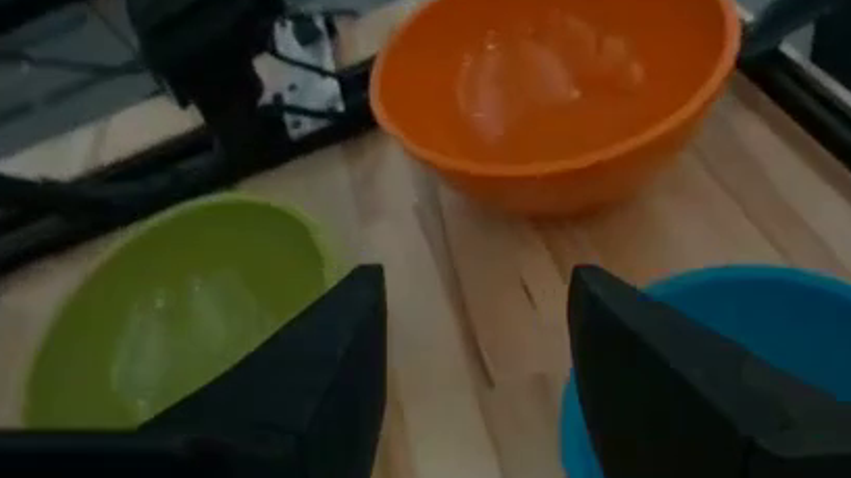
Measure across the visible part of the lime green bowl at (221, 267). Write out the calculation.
Physical span ≈ 18.4 cm
Edges: (23, 417), (296, 213)
Span in pixels = √((296 - 23)² + (417 - 213)²) = 341 px
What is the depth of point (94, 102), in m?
2.177
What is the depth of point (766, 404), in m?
0.064
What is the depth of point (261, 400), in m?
0.064
